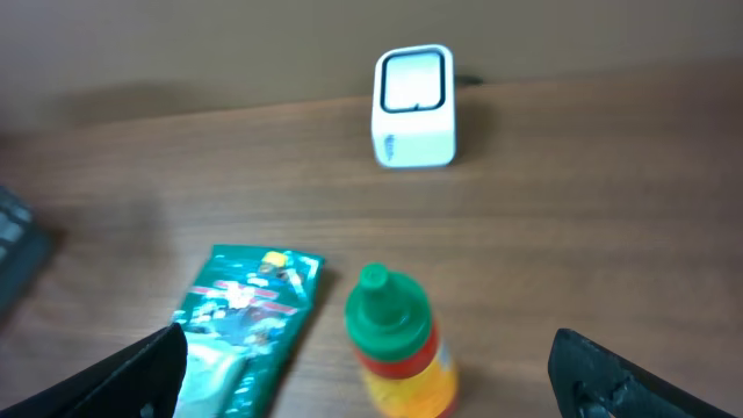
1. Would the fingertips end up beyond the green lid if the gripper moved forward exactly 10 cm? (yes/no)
yes
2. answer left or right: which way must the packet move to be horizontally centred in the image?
right
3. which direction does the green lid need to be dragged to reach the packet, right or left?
left
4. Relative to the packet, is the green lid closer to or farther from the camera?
closer
